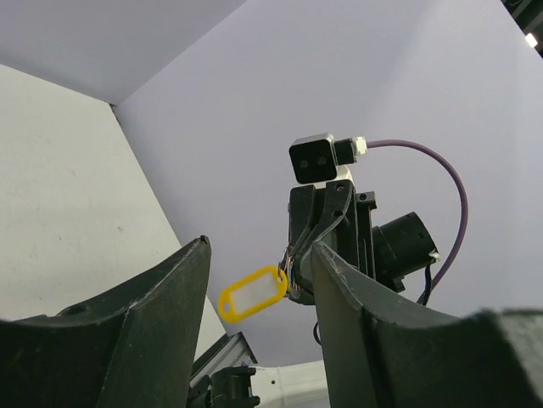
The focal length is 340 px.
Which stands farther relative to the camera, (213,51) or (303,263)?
(213,51)

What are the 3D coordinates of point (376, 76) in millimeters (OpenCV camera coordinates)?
(248, -305, 771)

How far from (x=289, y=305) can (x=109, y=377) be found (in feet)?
2.694

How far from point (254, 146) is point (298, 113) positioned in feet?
0.453

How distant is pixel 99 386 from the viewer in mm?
60

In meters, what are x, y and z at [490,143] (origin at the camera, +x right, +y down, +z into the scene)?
(0.472, -0.138, 0.705)

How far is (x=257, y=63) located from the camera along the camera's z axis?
2.798 ft

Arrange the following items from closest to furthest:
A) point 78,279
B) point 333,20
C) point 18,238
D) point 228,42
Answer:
point 18,238 → point 78,279 → point 333,20 → point 228,42

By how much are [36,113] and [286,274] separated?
0.700 meters

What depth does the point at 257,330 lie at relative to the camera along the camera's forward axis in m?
0.874

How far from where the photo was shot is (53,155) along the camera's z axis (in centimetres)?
63.4

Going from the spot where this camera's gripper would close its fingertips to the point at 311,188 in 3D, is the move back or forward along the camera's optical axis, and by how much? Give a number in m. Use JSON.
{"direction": "forward", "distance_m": 0.141}

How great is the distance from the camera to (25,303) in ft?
1.486

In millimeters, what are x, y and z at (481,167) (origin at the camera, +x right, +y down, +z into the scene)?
(455, -86, 710)

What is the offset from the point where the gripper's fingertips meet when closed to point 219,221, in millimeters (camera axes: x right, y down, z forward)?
(-128, 19, 735)

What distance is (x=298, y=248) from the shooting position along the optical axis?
220 mm

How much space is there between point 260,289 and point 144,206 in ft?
2.264

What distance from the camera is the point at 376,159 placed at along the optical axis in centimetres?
76.7

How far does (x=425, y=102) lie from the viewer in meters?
0.741

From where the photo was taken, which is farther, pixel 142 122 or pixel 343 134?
pixel 142 122

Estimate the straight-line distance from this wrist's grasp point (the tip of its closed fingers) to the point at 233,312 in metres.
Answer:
0.056

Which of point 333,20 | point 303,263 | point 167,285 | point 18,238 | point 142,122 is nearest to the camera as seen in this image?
point 167,285

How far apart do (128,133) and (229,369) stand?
0.719 meters

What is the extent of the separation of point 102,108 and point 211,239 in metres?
0.448

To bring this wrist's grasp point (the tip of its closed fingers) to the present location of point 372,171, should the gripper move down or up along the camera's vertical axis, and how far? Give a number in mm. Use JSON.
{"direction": "up", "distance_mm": 101}

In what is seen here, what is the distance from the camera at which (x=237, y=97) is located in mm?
869

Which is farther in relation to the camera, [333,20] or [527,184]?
[333,20]
